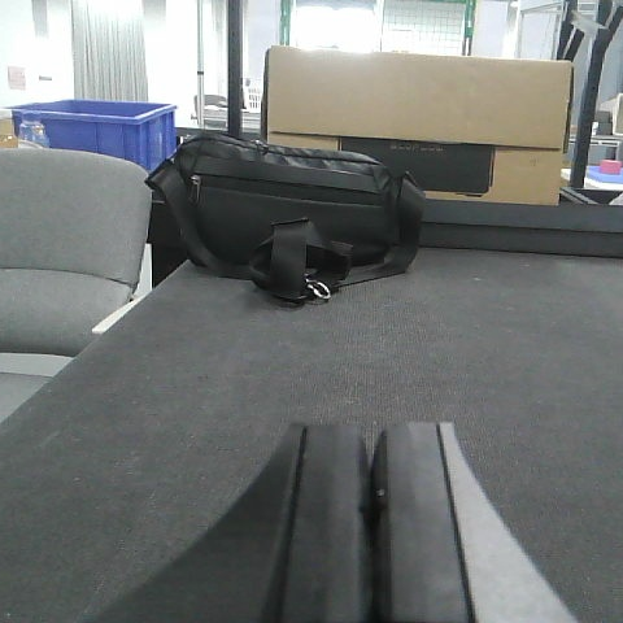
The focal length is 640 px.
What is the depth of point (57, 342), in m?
1.207
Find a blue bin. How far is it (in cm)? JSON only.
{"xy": [130, 130], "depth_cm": 150.0}
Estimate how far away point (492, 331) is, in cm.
65.5
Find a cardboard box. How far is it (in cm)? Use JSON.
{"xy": [475, 126], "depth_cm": 95.5}
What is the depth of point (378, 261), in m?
0.869
